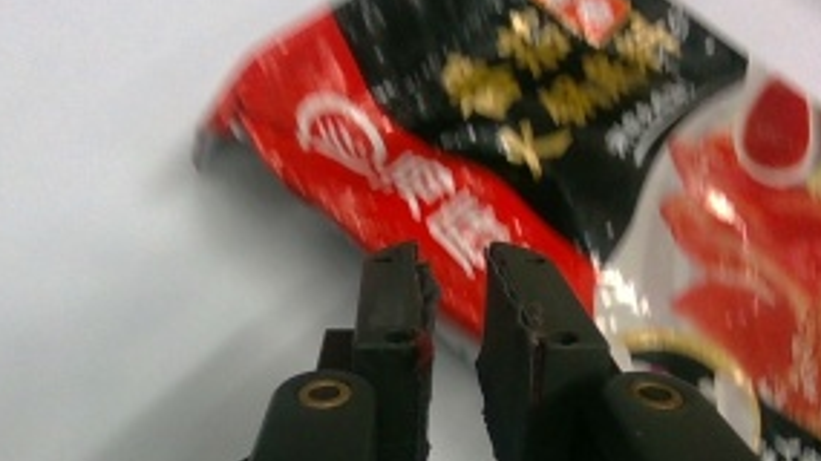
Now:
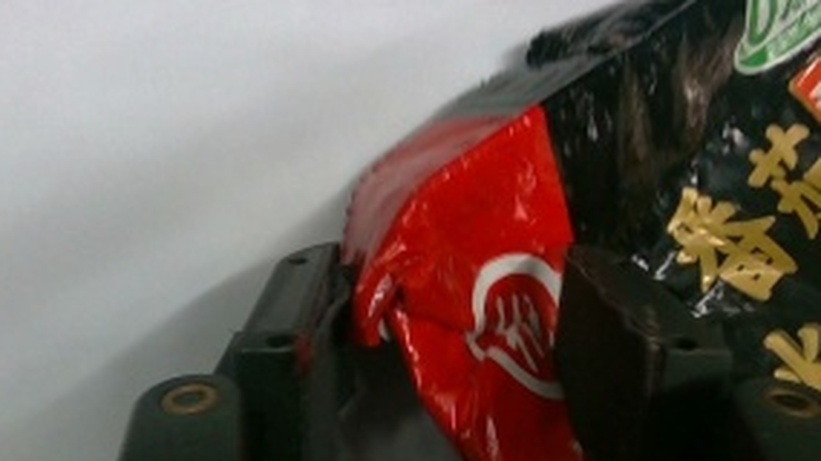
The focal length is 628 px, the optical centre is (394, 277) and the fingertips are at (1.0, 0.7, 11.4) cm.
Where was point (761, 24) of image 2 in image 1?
out of view
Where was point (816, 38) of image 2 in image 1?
out of view
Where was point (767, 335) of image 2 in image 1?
[502, 134]
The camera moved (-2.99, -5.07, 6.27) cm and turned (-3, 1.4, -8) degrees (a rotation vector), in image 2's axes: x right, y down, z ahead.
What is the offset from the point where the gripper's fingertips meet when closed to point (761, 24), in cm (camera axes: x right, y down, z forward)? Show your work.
Match in image 1: out of view, so can't triangulate
Estimated depth ~ 11.1 cm
Right of the camera = (x - centre x) * depth / focal length = (761 - 394) * 11.1 / 628 = 6.5 cm
Down from the camera = (y - centre y) * depth / focal length = (24 - 277) * 11.1 / 628 = -4.5 cm
From the fingertips = (right, down, depth) - fingertips = (6.5, -4.5, 11.1) - (1.0, 0.7, 11.4) = (5.5, -5.2, -0.3) cm
If I closed now, would that point be between the fingertips? no
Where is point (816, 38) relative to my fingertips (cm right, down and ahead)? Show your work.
Match in image 1: out of view, so can't triangulate
Estimated depth ~ 11.7 cm
Right of the camera = (x - centre x) * depth / focal length = (816 - 394) * 11.7 / 628 = 7.9 cm
Down from the camera = (y - centre y) * depth / focal length = (38 - 277) * 11.7 / 628 = -4.5 cm
From the fingertips = (right, down, depth) - fingertips = (7.9, -4.5, 11.7) - (1.0, 0.7, 11.4) = (6.9, -5.2, 0.3) cm
If I closed now, would that point be between the fingertips? no
